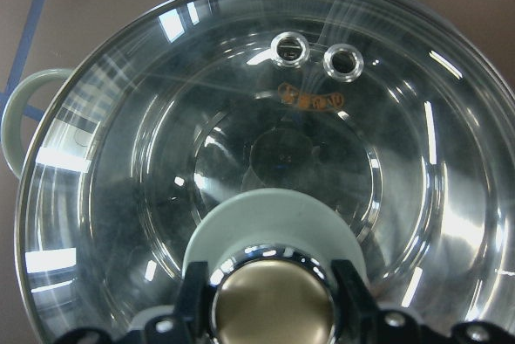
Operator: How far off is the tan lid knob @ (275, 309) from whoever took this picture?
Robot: 5.1 inches.
